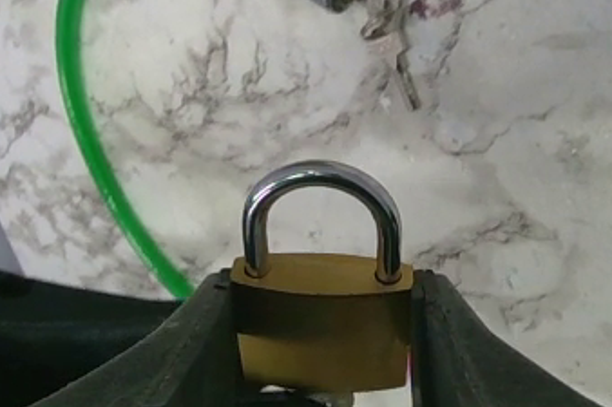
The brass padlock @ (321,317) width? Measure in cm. 3.5
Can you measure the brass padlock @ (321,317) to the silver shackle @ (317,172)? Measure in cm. 3.0
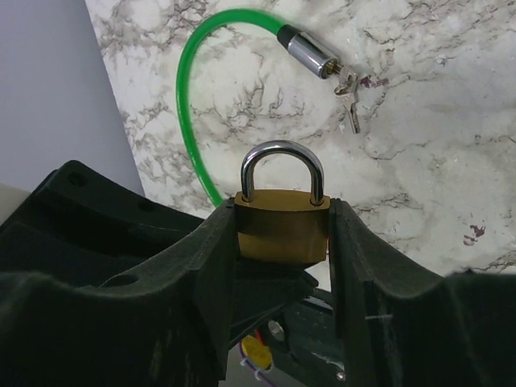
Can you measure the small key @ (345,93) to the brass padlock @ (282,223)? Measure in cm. 18.3
